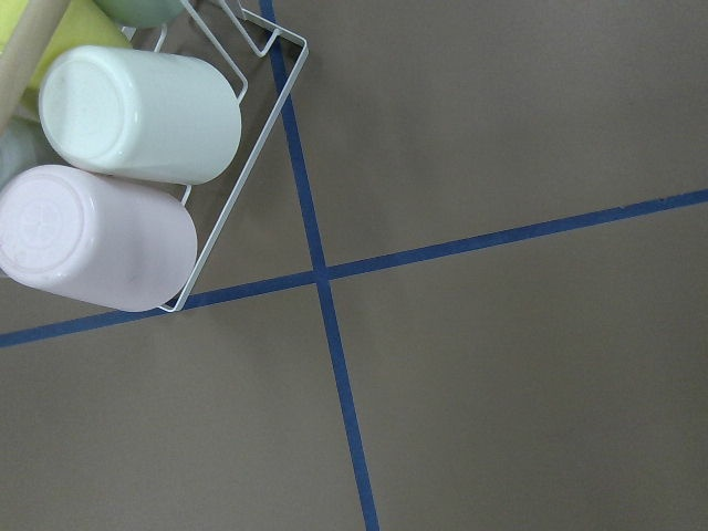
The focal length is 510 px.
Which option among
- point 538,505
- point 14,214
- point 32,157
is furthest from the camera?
point 538,505

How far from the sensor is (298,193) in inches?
15.55

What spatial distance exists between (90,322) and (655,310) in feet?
1.413

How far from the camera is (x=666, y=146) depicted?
1.289ft

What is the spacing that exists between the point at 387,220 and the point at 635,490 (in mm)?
276

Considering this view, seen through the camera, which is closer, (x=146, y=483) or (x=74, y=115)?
(x=74, y=115)

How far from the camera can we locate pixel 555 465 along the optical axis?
387 mm

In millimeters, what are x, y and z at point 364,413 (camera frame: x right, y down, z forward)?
(8, 110, 390)

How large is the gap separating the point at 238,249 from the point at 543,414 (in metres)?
0.263

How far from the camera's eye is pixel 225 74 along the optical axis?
1.309ft

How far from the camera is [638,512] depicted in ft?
1.264

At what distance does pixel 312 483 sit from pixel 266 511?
4.1cm

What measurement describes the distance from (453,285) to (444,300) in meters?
0.013

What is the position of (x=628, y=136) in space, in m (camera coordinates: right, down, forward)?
(0.210, -0.101, 0.394)

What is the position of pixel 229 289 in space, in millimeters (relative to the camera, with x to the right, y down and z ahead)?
(-96, 16, 393)

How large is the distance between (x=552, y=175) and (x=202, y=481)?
35.3 centimetres

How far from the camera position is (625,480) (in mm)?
386

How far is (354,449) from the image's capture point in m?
0.389

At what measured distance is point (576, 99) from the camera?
1.295ft

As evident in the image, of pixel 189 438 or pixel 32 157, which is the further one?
pixel 189 438

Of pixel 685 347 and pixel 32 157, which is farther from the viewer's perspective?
pixel 685 347

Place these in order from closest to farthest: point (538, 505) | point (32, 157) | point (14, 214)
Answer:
point (14, 214)
point (32, 157)
point (538, 505)

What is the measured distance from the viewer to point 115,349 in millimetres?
393
